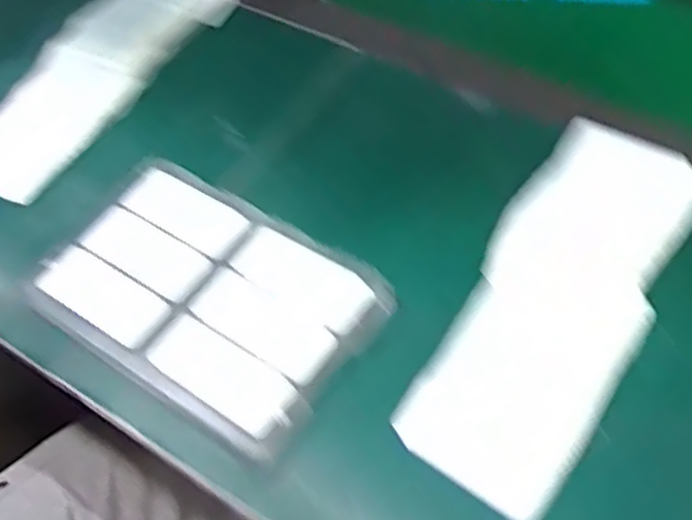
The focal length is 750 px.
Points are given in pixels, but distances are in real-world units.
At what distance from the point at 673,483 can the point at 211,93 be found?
428 millimetres

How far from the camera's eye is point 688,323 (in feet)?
1.486

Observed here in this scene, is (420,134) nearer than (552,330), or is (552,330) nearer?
(552,330)

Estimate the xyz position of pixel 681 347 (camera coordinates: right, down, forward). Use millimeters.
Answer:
(202, 53, 449)

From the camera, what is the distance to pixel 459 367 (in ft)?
1.431

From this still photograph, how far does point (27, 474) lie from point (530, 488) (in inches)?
17.59

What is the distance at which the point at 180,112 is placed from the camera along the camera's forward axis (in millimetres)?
585

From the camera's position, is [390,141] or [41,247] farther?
[390,141]

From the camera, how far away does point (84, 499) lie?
2.033ft

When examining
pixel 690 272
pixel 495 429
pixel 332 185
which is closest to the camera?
pixel 495 429

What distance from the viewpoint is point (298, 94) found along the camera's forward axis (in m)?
0.596

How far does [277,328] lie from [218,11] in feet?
1.106

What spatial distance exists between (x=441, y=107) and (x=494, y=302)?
0.193 meters

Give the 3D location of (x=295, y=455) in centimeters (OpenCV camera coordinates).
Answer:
(-2.9, 11.2, 42.7)

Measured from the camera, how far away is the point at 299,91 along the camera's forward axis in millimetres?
598

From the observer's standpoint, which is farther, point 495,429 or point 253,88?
point 253,88

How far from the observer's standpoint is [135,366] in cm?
45.2

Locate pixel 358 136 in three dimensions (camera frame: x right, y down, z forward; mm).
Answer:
(9, -94, 569)

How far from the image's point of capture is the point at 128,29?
2.070ft

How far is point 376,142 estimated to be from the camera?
0.563 metres

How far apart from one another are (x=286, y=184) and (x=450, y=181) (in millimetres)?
119

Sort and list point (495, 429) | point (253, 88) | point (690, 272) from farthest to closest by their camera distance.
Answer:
point (253, 88) → point (690, 272) → point (495, 429)
